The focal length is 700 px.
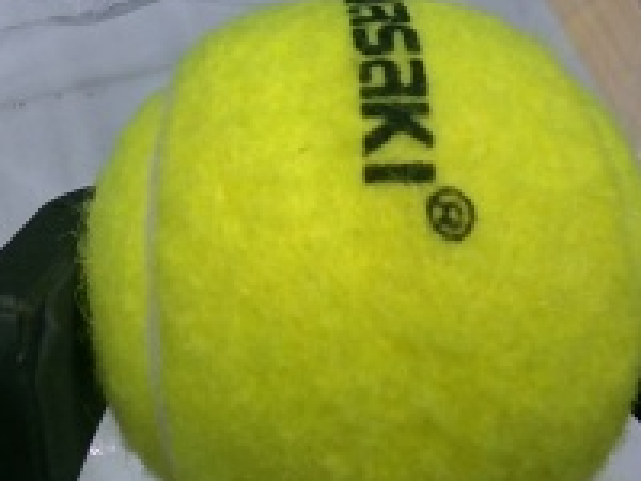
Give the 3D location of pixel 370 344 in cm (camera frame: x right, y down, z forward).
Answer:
(0.4, 0.9, 6.1)

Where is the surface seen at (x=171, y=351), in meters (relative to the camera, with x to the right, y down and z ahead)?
(-0.014, 0.010, 0.066)

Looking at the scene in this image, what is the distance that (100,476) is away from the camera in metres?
0.29

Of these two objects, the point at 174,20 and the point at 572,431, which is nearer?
the point at 572,431

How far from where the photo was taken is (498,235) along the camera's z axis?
6.3cm

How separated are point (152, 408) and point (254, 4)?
33.9 cm

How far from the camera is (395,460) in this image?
63 mm

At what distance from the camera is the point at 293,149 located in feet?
0.21

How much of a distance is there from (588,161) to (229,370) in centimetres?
4.0

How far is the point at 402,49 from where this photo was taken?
0.07 m

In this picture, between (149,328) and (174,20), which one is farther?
(174,20)

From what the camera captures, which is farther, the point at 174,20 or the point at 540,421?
the point at 174,20

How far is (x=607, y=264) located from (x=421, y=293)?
19 mm

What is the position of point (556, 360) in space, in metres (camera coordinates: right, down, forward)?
(0.021, 0.011, 0.064)

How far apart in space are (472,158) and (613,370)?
0.02 metres

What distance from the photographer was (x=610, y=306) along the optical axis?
67mm

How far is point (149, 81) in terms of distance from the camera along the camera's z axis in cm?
35.6

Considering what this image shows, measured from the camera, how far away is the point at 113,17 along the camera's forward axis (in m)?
0.35

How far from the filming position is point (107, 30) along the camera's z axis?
351 millimetres

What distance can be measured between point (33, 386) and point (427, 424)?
38mm

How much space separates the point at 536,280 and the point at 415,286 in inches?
0.45
